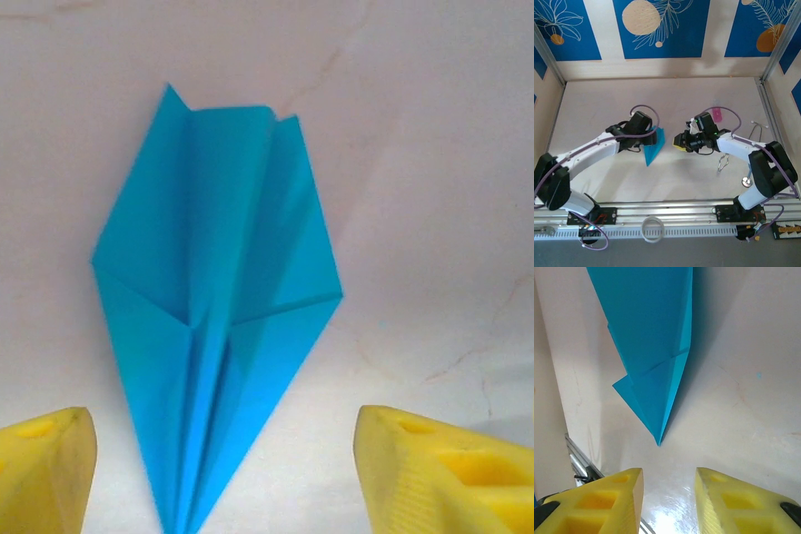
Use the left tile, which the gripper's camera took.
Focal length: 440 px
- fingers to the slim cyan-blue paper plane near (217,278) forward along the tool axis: 11 cm
